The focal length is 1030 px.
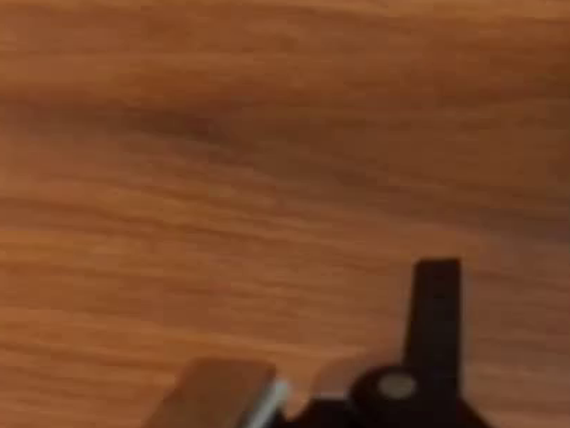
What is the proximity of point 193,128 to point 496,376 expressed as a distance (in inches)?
3.27

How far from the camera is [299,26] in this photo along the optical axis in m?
0.206

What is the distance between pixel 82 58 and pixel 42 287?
5.4 cm

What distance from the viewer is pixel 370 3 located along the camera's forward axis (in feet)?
0.657

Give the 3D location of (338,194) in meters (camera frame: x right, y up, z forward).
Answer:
(0.011, 0.004, 0.216)

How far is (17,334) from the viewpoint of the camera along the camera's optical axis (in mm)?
249

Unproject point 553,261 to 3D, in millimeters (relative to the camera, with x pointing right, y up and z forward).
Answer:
(55, -10, 209)

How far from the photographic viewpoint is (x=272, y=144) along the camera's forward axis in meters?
0.216

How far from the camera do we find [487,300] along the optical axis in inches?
8.52

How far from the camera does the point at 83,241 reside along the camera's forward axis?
236 millimetres

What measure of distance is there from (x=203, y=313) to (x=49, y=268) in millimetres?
34

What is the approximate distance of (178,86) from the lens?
21.7cm

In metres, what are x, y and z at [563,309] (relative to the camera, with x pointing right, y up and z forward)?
(0.058, -0.020, 0.212)

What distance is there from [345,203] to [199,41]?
0.142 ft

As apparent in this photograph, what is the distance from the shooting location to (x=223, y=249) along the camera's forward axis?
22.8 cm

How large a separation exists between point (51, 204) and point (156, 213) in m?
0.023

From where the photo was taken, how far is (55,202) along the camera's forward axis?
9.20 inches
